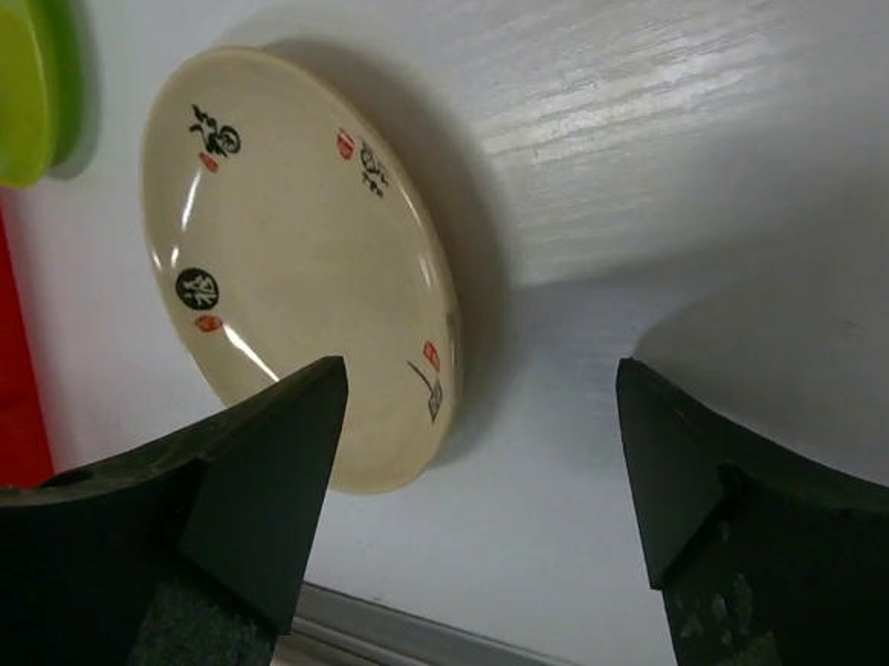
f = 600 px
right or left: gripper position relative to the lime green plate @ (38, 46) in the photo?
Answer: Right
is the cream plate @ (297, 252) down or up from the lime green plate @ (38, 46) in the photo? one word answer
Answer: Down
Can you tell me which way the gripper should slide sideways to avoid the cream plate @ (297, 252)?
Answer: Right
